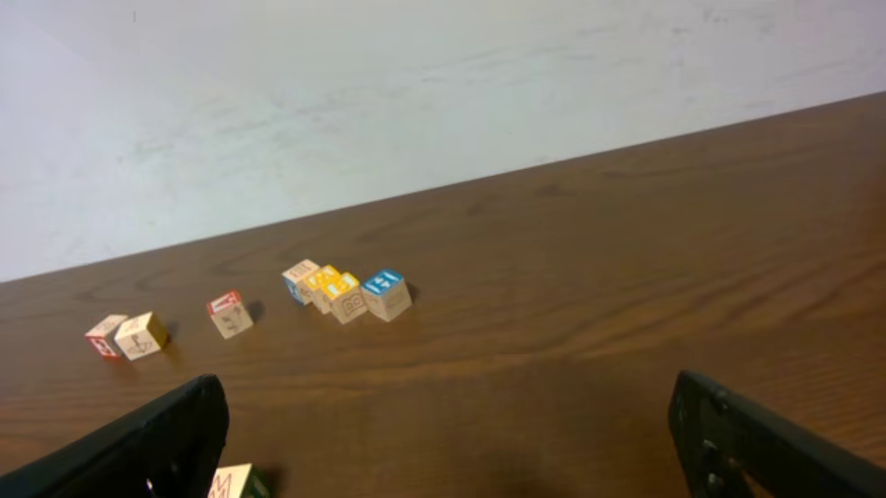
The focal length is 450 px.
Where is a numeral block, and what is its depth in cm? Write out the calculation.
Location: (385, 296)
Endpoints: (374, 275), (399, 313)
Apparent size = sqrt((399 - 374)^2 + (313 - 275)^2) = 45 px
Physical size: about 4.0 cm
Distance = focal length * physical size / apparent size = 450 * 4.0 / 45 = 40.0 cm
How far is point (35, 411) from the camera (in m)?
0.399
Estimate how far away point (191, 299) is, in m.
0.508
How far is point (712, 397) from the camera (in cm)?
8.0
